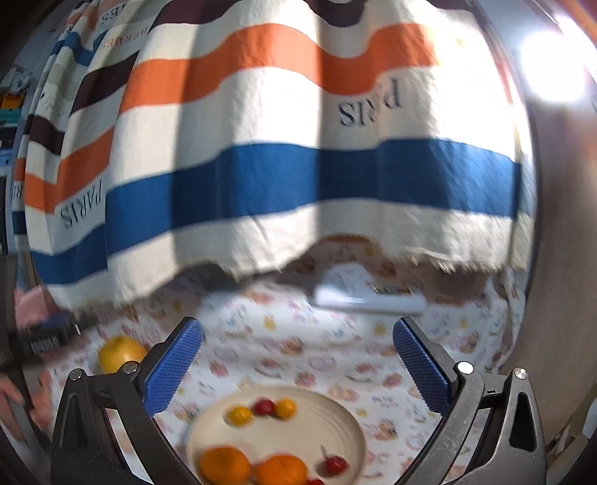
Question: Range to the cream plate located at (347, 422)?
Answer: about 21.7cm

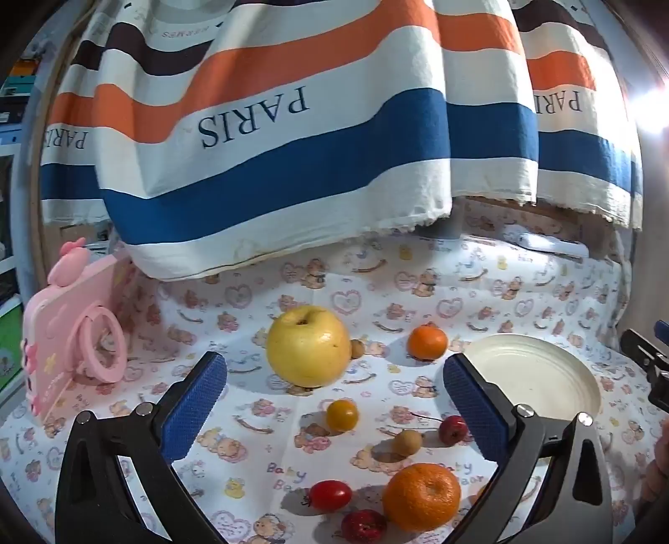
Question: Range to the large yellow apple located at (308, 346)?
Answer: about 22.2cm

